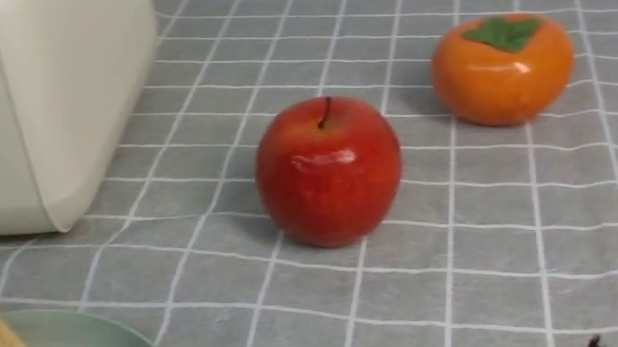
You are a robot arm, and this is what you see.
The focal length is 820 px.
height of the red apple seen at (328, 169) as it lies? 7.0 centimeters
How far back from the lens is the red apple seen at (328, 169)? 41.9 centimeters
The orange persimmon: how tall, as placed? 5.9 centimeters
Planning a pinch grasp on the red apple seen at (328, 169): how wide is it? 7.7 centimeters
